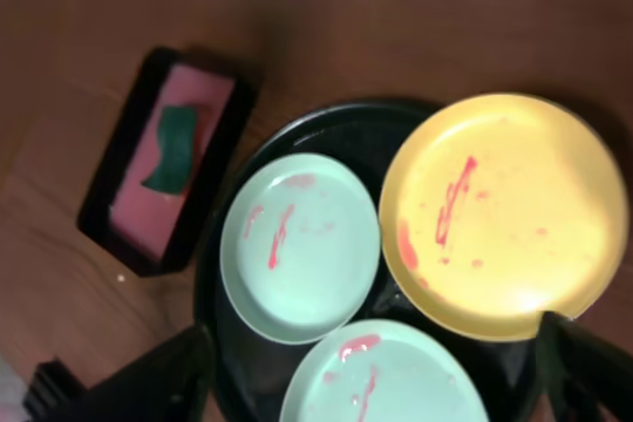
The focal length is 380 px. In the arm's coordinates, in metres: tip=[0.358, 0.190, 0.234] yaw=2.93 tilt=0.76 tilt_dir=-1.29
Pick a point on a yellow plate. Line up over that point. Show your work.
Yellow plate: pixel (503, 203)
Going straight down, the gripper lands at: (482, 313)
Offset right in the picture ≈ 0.022 m
Offset up in the picture ≈ 0.083 m
Picture right, in the arm's axes = (cos(yaw), sin(yaw)) = (cos(2.93), sin(2.93)) = (-0.978, 0.210)
Picture up, in the arm's axes = (-sin(yaw), cos(yaw)) = (-0.210, -0.978)
Move = offset right × picture right + offset up × picture up = 0.022 × (-0.978, 0.210) + 0.083 × (-0.210, -0.978) = (-0.039, -0.077) m
Target = tip + move = (0.358, 0.190) + (-0.039, -0.077) = (0.319, 0.113) m
Distance to move = √((-0.039)² + (-0.077)²) = 0.086 m
Lined up already (within 0.02 m)? 0.086 ≥ 0.02, so no
